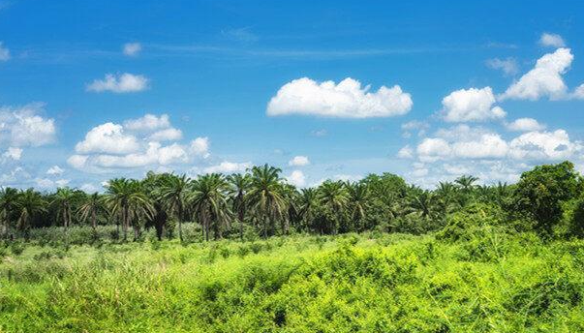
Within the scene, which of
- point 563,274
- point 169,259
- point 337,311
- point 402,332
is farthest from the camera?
point 169,259

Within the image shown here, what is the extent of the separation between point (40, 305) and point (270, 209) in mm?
42071

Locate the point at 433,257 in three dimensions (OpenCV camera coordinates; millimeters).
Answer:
(5517, 3572, 21325)

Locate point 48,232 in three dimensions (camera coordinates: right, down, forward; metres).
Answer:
(-35.20, 9.61, 80.25)

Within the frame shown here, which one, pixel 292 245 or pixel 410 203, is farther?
pixel 410 203

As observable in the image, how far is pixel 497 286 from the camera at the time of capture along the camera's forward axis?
541 inches

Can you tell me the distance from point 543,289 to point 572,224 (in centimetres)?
3278

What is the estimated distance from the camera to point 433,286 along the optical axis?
14.5 meters

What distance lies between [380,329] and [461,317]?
3.79 metres

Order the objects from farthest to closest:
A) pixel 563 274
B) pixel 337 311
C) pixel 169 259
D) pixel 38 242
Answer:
pixel 38 242 → pixel 169 259 → pixel 337 311 → pixel 563 274

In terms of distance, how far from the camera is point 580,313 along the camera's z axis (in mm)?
8674

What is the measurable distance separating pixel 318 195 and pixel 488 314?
216ft

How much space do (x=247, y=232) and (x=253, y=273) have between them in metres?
56.4

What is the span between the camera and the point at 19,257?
148ft

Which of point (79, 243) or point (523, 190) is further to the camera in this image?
point (79, 243)

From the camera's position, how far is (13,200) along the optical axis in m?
69.2

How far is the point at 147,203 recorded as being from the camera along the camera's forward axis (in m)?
62.8

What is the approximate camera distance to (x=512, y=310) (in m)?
10.2

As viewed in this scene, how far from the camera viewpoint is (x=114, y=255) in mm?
41163

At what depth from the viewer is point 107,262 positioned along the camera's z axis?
88.3ft

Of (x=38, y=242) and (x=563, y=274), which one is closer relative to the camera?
(x=563, y=274)

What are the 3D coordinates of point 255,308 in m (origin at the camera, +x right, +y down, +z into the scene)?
(-1.19, 4.60, 17.85)

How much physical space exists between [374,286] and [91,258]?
27.2 m
